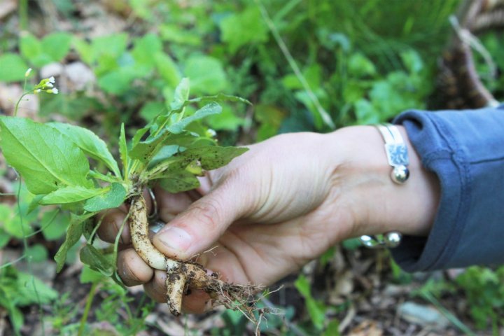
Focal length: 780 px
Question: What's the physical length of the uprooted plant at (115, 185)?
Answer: 14.9 cm.

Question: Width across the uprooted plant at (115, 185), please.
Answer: 10.2 cm.

